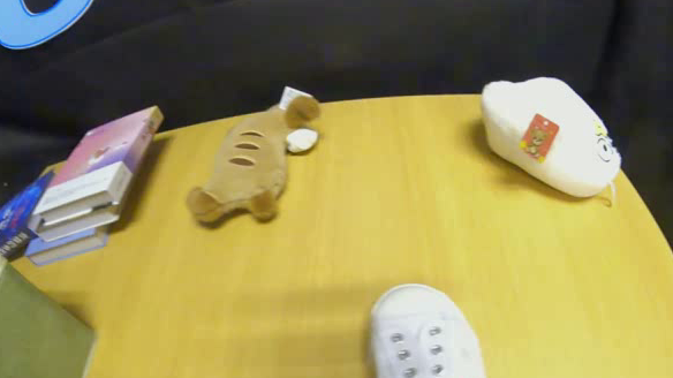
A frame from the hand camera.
please estimate depth for the surface at (57,317)
(in meters)
Answer: Approximately 0.302 meters.
Camera distance of the pale wooden tabletop at (579,325)? (in meters)
Answer: Approximately 0.271 meters.
Could you estimate how far the surface at (278,45) is from the camera? (in meters)
Answer: Approximately 0.649 meters.
Estimate the camera's range to the surface at (203,27). (in meters)
Answer: Approximately 0.609 meters.
